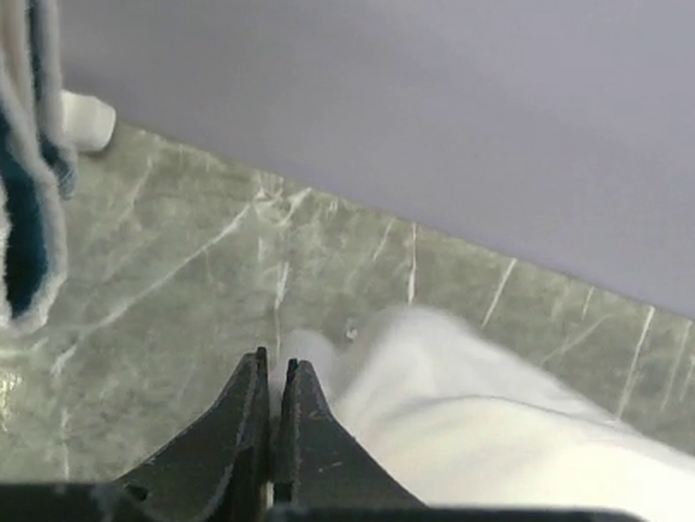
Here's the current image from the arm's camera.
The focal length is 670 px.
Looking at this photo, is pixel 244,335 farther from the camera than pixel 639,316? (yes/no)
Answer: No.
How far are pixel 639,316 and pixel 244,335 from each other?
Answer: Approx. 0.348 m.
distance camera pixel 59,462
Answer: Approx. 0.368 m.
Work out how much farther pixel 428,303 lies from the camera than pixel 43,455 does.
Answer: Approx. 0.127 m.
what is distance of pixel 582,155 to the camera
Answer: Approx. 0.378 m.
Is pixel 98,464 less than 0.22 m away from where the picture was taken? (yes/no)
Answer: No.
